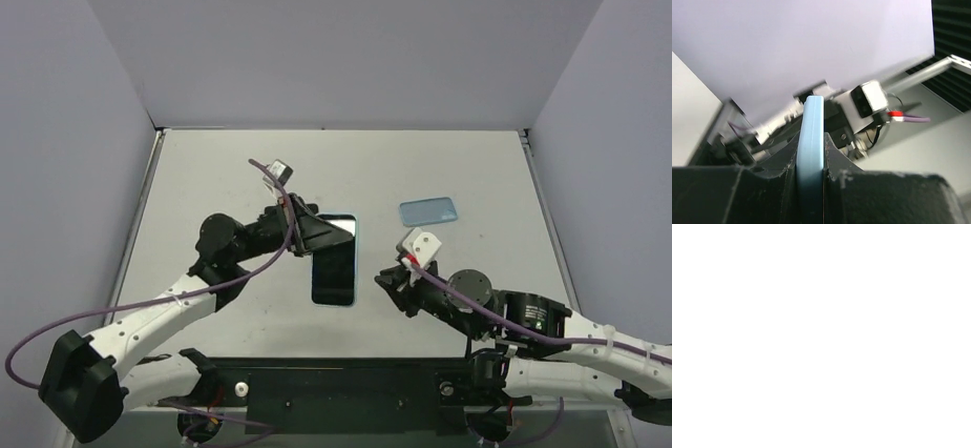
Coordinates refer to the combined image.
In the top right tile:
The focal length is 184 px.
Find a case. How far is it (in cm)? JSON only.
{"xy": [812, 112], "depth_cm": 11.3}
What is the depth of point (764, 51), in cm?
69.1
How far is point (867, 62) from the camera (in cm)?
82.6
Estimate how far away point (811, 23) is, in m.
0.680
